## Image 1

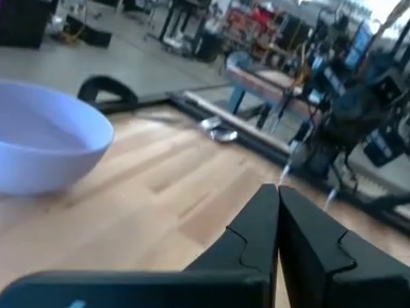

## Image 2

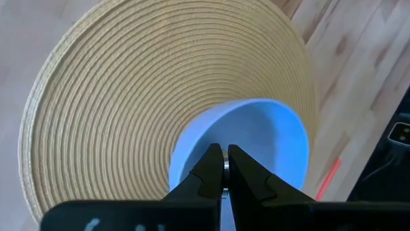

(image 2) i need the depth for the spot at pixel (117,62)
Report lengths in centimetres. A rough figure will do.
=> 20 cm.
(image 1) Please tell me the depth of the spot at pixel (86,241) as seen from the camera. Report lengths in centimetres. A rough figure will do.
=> 35 cm.
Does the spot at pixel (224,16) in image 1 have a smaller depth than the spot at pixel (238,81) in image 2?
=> No.
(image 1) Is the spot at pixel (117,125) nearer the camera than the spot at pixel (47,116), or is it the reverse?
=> The spot at pixel (47,116).
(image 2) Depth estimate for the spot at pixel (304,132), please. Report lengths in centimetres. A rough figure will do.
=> 22 cm.
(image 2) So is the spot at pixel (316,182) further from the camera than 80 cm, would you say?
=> No.
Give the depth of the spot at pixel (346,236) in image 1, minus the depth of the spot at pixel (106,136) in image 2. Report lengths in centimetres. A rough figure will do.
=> -14 cm.
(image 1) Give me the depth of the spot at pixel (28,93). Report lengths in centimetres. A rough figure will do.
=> 41 cm.
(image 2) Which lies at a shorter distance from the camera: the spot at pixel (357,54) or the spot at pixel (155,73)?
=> The spot at pixel (155,73).
